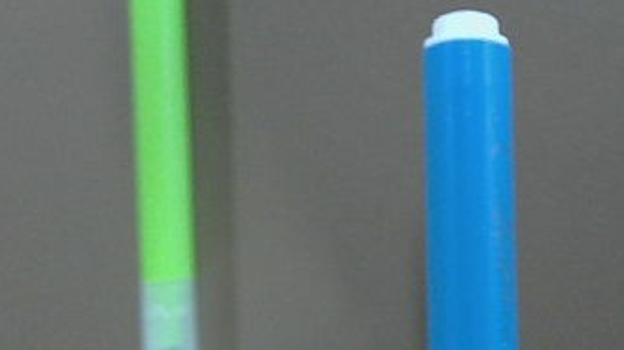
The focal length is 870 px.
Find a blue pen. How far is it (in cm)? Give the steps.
Pixel: (469, 139)
Endpoints: (428, 293), (515, 291)
Size in pixels = √((515 - 428)² + (293 - 291)²) = 87 px
Real size ≈ 1.4 cm
Distance from the camera = focal length · real size / size in pixels = 870 · 1.4 / 87 = 14.0 cm
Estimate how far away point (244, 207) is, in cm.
25.7
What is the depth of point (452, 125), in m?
0.139
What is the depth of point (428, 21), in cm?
25.1
